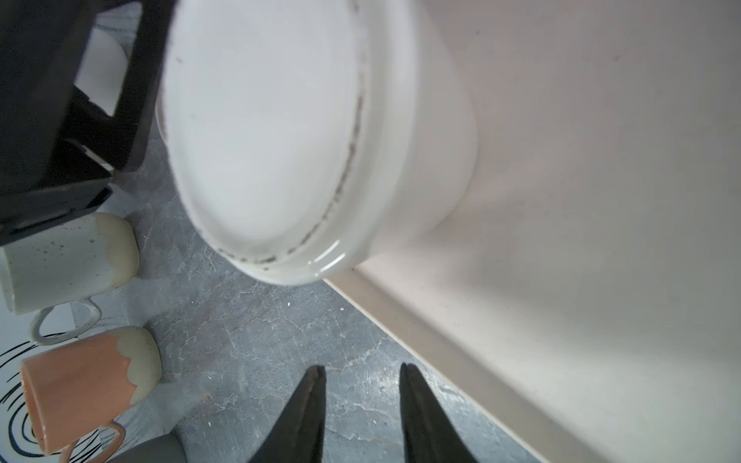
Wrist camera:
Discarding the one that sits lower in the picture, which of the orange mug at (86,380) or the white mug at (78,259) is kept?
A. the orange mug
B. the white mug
B.
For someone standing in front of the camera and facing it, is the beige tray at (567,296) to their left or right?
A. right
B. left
B.
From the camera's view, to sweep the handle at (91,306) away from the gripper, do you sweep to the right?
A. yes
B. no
B.
